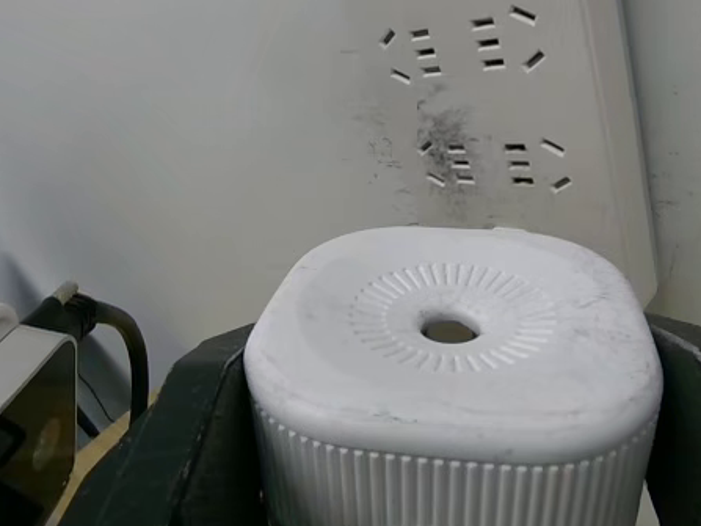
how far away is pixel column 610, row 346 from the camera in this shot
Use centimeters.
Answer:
7.7
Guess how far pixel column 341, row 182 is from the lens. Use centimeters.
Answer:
31.2
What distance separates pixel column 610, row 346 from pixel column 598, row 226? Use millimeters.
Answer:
132
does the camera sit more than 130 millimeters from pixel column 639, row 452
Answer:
No.
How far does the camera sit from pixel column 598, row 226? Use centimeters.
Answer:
19.8
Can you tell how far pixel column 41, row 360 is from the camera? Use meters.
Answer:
0.106
